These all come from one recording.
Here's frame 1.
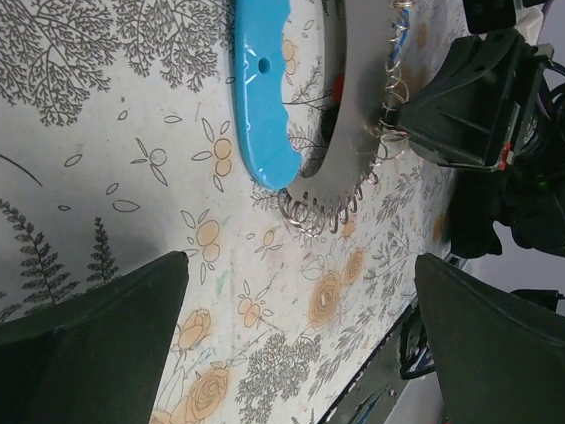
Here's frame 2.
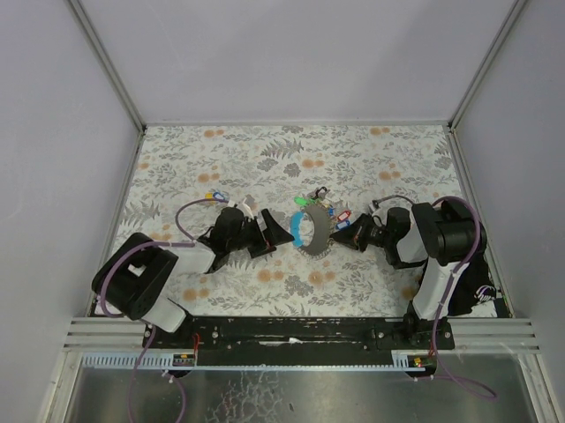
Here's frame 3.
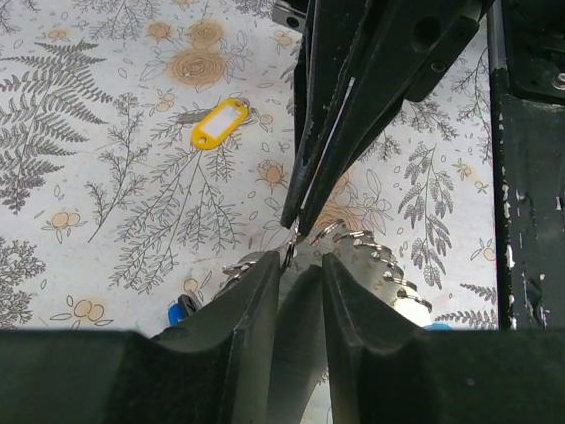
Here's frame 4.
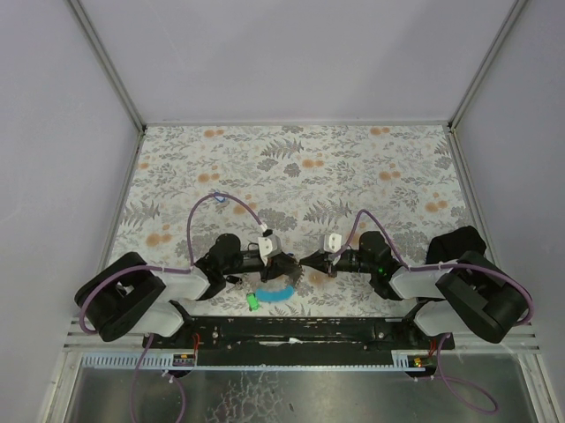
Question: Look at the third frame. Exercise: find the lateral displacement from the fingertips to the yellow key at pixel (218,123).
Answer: left 6 cm

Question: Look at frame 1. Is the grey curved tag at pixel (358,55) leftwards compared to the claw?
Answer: no

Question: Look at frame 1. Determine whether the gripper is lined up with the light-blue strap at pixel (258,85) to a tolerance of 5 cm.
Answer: yes

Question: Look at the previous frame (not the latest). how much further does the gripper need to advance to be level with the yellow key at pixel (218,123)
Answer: 14 cm

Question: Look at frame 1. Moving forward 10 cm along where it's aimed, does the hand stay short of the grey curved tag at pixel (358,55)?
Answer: yes

